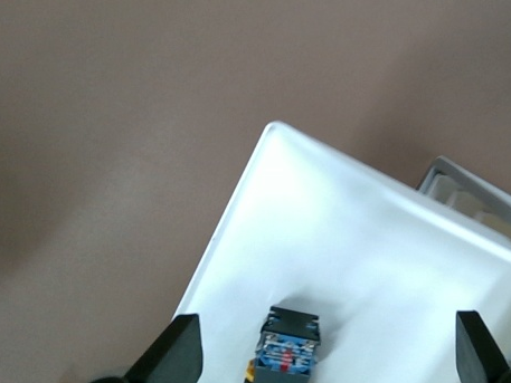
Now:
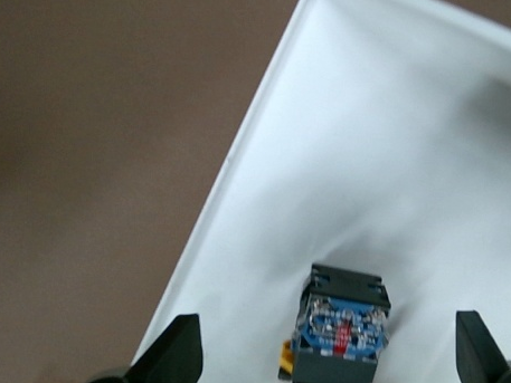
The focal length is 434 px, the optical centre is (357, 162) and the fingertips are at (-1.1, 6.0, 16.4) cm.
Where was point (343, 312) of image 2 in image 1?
[286, 343]
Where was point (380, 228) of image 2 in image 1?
[319, 283]
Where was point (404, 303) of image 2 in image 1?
[334, 334]
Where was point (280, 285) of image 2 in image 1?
[248, 320]
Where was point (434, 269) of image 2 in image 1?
[356, 312]
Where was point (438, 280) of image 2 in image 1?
[359, 320]
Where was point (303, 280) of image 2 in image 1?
[263, 318]
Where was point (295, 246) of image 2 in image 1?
[260, 293]
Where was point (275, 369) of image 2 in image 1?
[242, 379]
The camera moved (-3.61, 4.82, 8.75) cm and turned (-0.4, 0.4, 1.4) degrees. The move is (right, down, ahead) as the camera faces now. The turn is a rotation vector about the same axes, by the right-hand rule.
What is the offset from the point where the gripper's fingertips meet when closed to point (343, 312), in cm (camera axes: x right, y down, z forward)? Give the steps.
Same point in image 1: (286, 343)
Lens distortion: small
Without the rotation = (286, 343) rotated by (0.4, -0.4, -1.4) degrees = (287, 341)
Parallax in x = 287 - 343 = -56 px
Pixels from centre = 287 - 357 = -70 px
Depth = (focal length × move right - pixels from centre × move ahead) / parallax = (434 × (-3.61) - (-70) × 8.75) / (-56) = (-1566.74 - (-612.5)) / (-56) = -954.24 / (-56) = 17.0 cm
Right of the camera = (x - centre x) × depth / focal length = (343 - 357) × 17.0 / 434 = -0.5 cm
Down from the camera = (y - centre y) × depth / focal length = (312 - 162) × 17.0 / 434 = 5.9 cm
From the fingertips = (right, down, depth) - fingertips = (-0.5, 5.9, 17.0) - (-1.1, 6.0, 16.4) = (0.6, -0.1, 0.6) cm
Is that point where the fingertips would close? maybe
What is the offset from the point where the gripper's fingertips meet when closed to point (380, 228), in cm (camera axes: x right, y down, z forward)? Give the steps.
Same point in image 1: (319, 283)
Lens distortion: small
Without the rotation = (319, 283) rotated by (0.4, -0.4, -1.4) degrees = (319, 281)
Parallax in x = 319 - 380 = -61 px
Pixels from centre = 319 - 357 = -38 px
Depth = (focal length × move right - pixels from centre × move ahead) / parallax = (434 × (-3.61) - (-38) × 8.75) / (-61) = (-1566.74 - (-332.5)) / (-61) = -1234.24 / (-61) = 20.2 cm
Right of the camera = (x - centre x) × depth / focal length = (380 - 357) × 20.2 / 434 = 1.1 cm
Down from the camera = (y - centre y) × depth / focal length = (228 - 162) × 20.2 / 434 = 3.1 cm
From the fingertips = (right, down, depth) - fingertips = (1.1, 3.1, 20.2) - (-1.1, 6.0, 16.4) = (2.2, -2.9, 3.8) cm
Is that point where the fingertips would close? no
